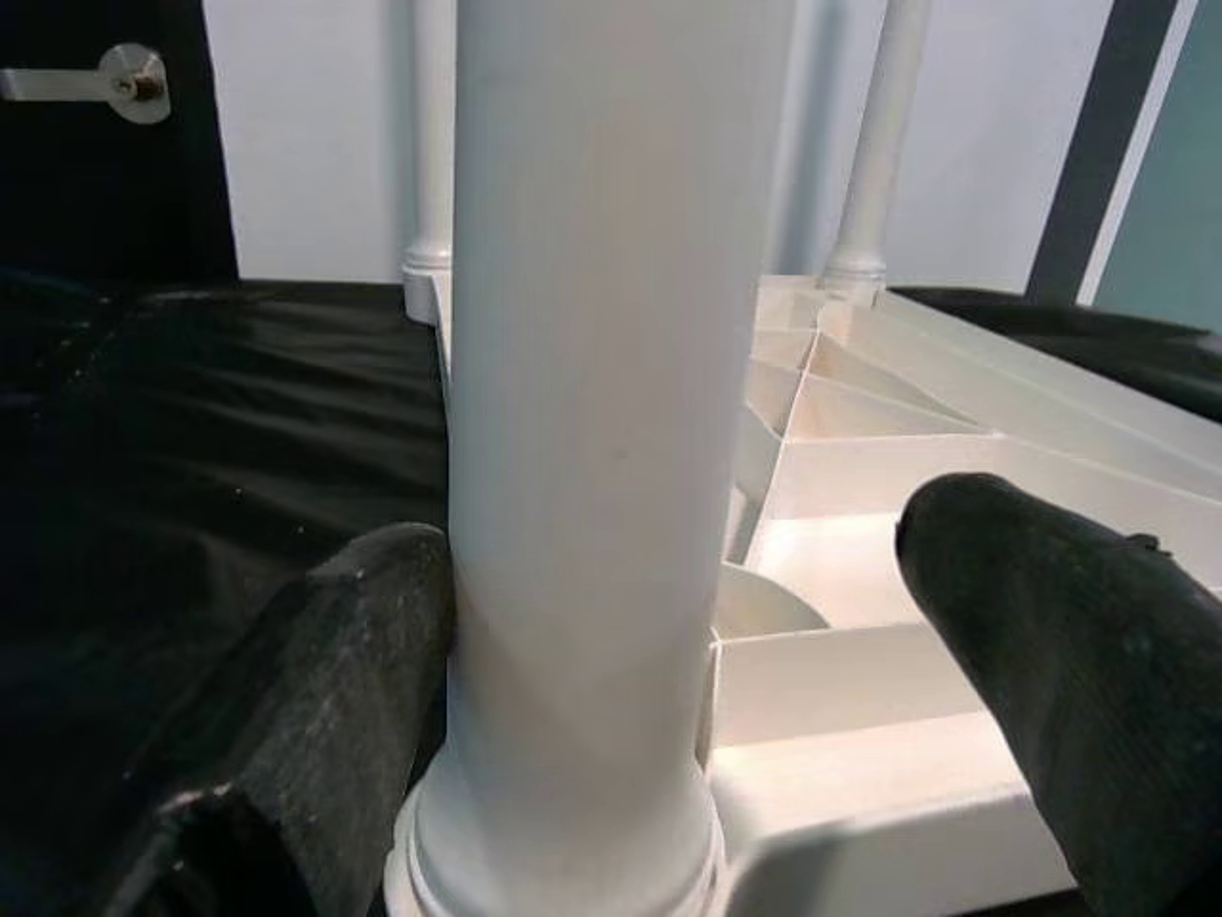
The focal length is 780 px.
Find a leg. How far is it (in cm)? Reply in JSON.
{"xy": [611, 383], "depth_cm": 8.1}
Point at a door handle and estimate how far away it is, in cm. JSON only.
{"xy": [96, 81], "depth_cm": 60.6}
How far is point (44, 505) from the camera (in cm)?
30.6
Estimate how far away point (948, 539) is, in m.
0.092
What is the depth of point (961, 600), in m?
0.089
